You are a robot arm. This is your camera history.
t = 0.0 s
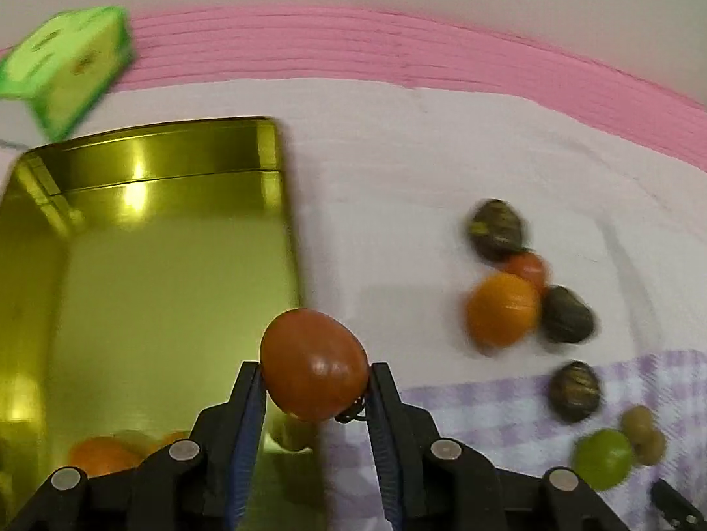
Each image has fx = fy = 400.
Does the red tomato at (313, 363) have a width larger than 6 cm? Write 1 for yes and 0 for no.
0

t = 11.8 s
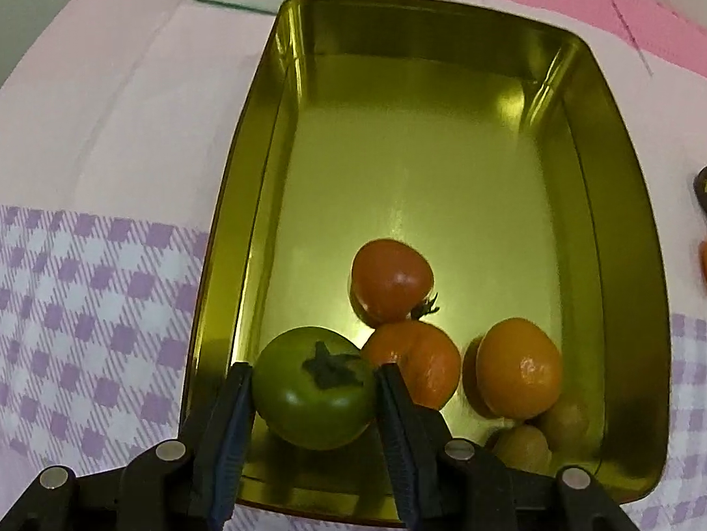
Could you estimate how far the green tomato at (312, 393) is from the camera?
9.9 cm.

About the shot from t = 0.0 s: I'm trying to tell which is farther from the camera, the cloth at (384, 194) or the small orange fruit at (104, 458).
The cloth.

